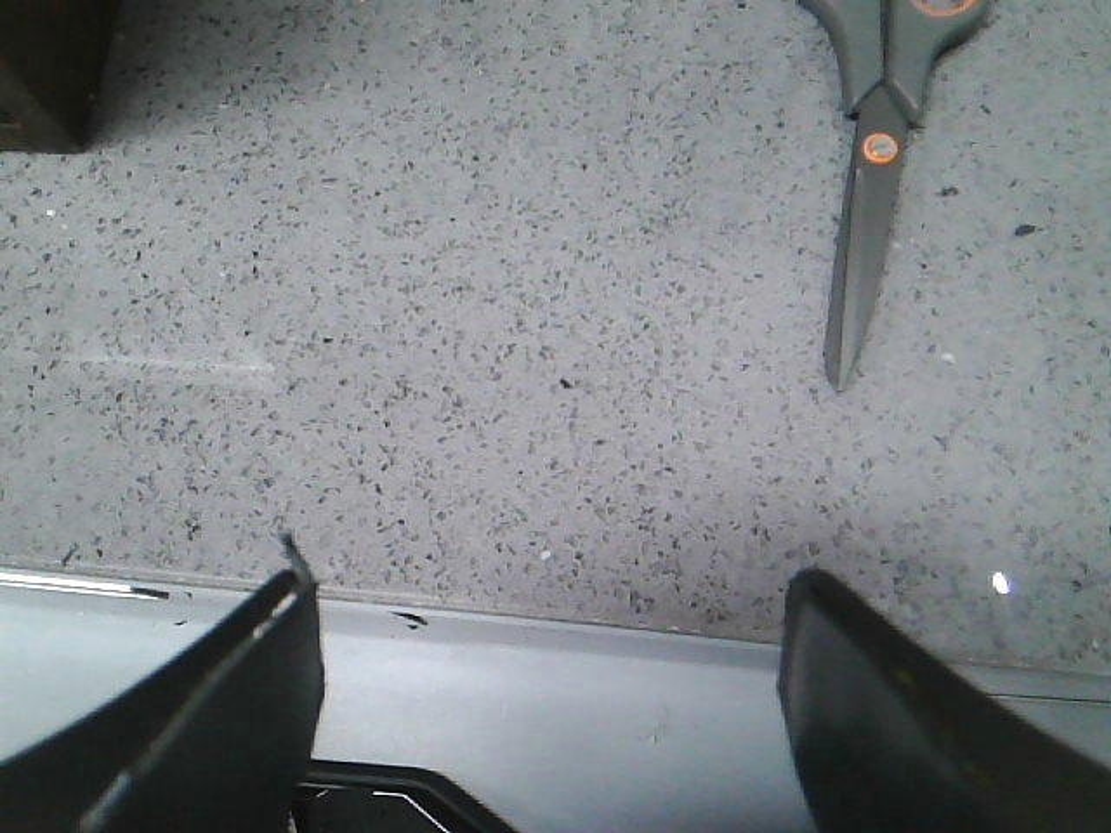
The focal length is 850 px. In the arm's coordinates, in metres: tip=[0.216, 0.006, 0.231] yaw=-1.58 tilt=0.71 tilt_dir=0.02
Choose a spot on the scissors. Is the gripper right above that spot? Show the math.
Scissors: pixel (889, 42)
Spot straight below the gripper: (578, 667)
Error right in the picture ≈ 0.111 m
Error up in the picture ≈ 0.195 m
Picture right, in the arm's axes = (cos(yaw), sin(yaw)) = (cos(-1.58), sin(-1.58)) = (-0.009, -1.000)
Picture up, in the arm's axes = (-sin(yaw), cos(yaw)) = (1.000, -0.009)
Move = error right × picture right + error up × picture up = 0.111 × (-0.009, -1.000) + 0.195 × (1.000, -0.009) = (0.194, -0.113) m
Goal = tip + move = (0.216, 0.006) + (0.194, -0.113) = (0.410, -0.107) m
Distance to move = √(0.194² + (-0.113)²) = 0.225 m
Lined up (within 0.02 m)? 0.225 ≥ 0.02, so no
